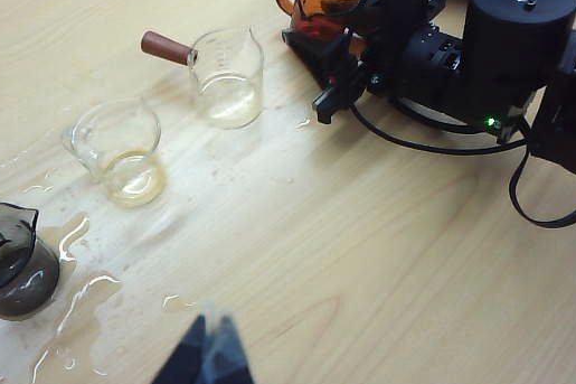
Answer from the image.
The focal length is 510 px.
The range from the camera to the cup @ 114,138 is 421 mm.
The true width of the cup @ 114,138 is 70 mm.
